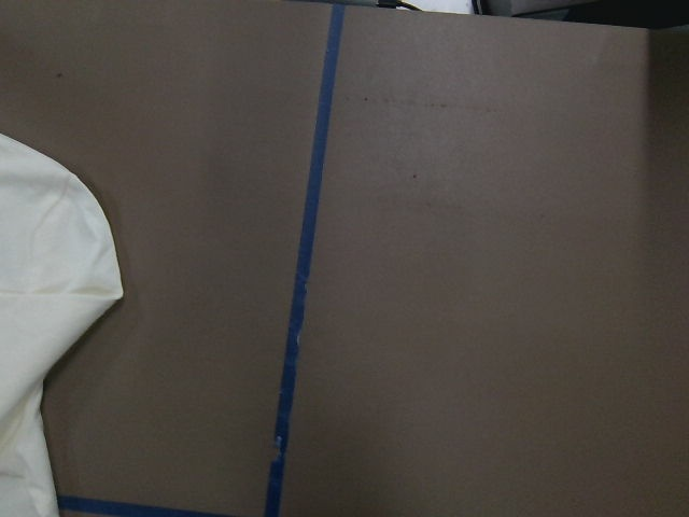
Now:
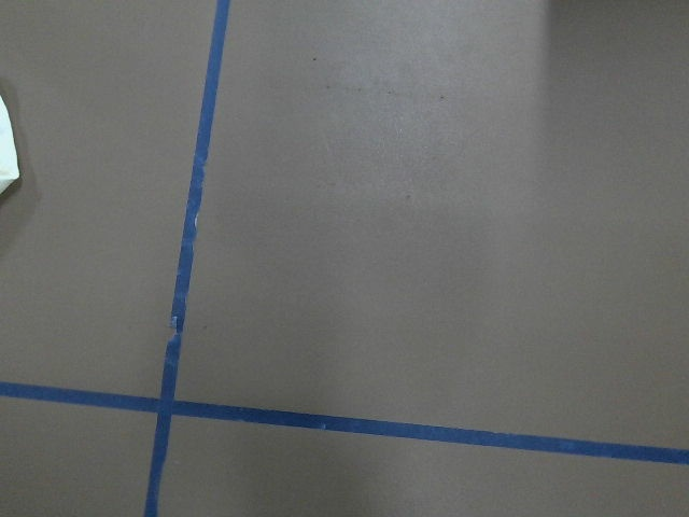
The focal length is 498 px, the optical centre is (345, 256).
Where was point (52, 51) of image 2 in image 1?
[152, 165]
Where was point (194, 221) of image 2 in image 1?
[296, 339]
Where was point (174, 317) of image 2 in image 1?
[278, 437]
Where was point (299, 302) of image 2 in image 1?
[402, 423]
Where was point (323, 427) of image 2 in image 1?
out of view
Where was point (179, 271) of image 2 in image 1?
[282, 391]
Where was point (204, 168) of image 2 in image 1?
[305, 286]
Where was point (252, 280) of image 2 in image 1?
[355, 400]
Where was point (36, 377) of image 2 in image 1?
[141, 496]
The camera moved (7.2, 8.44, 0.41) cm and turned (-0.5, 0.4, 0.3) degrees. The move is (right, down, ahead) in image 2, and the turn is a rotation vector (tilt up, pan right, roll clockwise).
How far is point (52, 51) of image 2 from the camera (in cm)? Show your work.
Match in image 1: (152, 165)
Lens distortion: small
With the camera's turn undone = (152, 165) rotated by (0.5, -0.4, -0.3) degrees = (147, 161)
Parallax in y = 161 - 51 = 110 px
Pixels from centre = 161 - 256 = -95 px
Depth = (focal length × move down - pixels from centre × move ahead) / parallax = (498 × 8.44 - (-95) × 0.41) / 110 = (4203.12 - (-38.95)) / 110 = 4242.07 / 110 = 38.6 cm
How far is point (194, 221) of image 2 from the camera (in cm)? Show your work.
Match in image 1: (296, 339)
Lens distortion: small
With the camera's turn undone = (296, 339) rotated by (0.5, -0.4, -0.3) degrees = (293, 335)
Parallax in y = 335 - 221 = 114 px
Pixels from centre = 335 - 256 = 79 px
Depth = (focal length × move down - pixels from centre × move ahead) / parallax = (498 × 8.44 - 79 × 0.41) / 114 = (4203.12 - 32.39) / 114 = 4170.73 / 114 = 36.6 cm
